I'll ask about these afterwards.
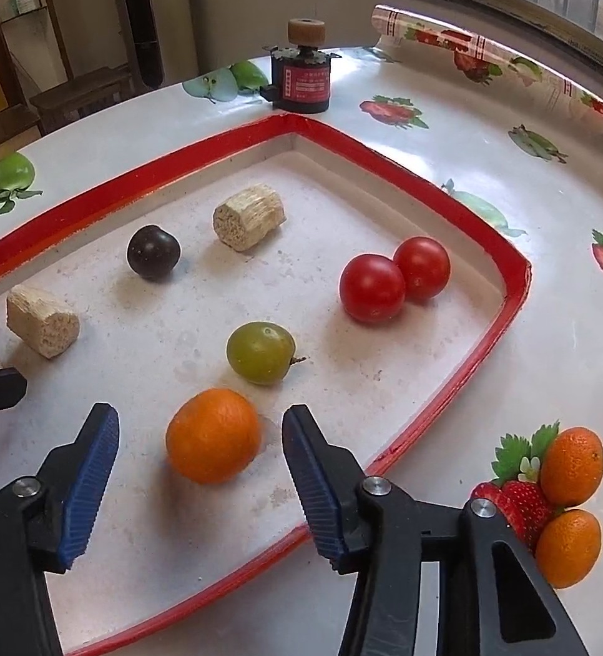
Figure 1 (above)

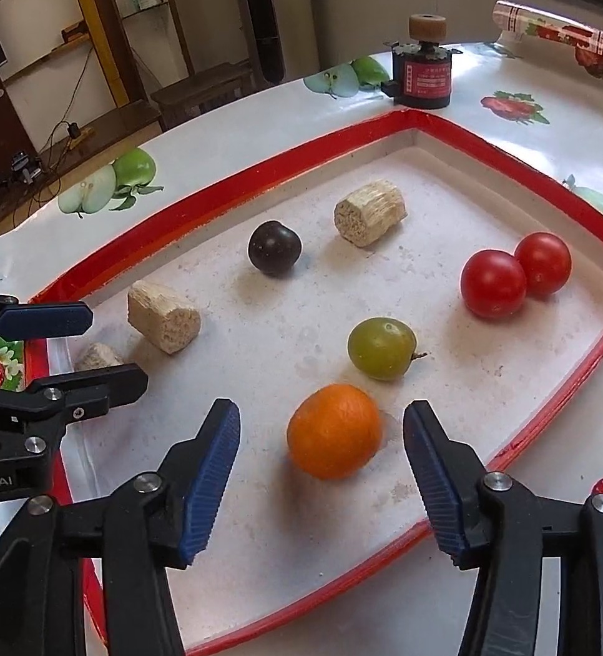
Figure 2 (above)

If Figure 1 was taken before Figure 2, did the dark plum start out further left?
yes
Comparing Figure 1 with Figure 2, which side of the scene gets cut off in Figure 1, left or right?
left
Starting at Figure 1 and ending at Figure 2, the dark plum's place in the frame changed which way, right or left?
right
